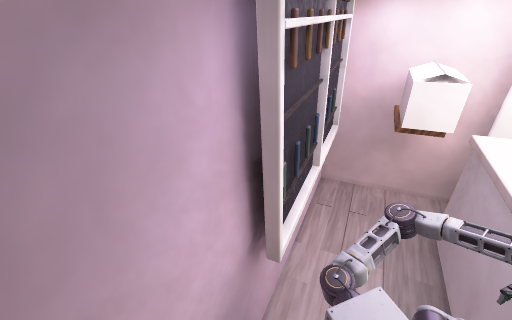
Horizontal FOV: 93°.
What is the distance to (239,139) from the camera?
2.760ft

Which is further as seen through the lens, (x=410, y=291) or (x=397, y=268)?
(x=397, y=268)

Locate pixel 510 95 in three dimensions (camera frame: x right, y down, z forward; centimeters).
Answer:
(177.8, -45.1, 168.9)

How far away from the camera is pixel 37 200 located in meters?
0.333

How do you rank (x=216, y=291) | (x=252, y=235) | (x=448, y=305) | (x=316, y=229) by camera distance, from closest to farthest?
(x=216, y=291), (x=252, y=235), (x=448, y=305), (x=316, y=229)

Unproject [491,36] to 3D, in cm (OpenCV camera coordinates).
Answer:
(168.6, -88.4, 173.0)

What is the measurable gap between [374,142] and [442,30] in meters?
1.030

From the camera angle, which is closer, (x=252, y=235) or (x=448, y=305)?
(x=252, y=235)

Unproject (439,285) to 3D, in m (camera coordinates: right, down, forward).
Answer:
(1.287, 0.880, 1.696)

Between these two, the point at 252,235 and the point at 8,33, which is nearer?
the point at 8,33

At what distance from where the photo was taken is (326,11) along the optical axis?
1212 mm

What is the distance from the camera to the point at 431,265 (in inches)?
72.08

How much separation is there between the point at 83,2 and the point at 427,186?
2898mm

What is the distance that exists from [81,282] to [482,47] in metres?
2.605

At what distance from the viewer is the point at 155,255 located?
22.21 inches

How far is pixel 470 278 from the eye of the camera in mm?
1379

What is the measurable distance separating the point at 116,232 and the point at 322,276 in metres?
0.629

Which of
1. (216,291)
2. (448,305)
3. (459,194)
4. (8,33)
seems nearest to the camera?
(8,33)

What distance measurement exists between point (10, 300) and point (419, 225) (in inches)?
40.70

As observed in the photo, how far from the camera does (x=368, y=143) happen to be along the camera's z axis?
8.093 ft

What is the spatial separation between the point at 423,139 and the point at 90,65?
8.508ft

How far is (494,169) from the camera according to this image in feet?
4.257

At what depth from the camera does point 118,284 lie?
0.483 metres
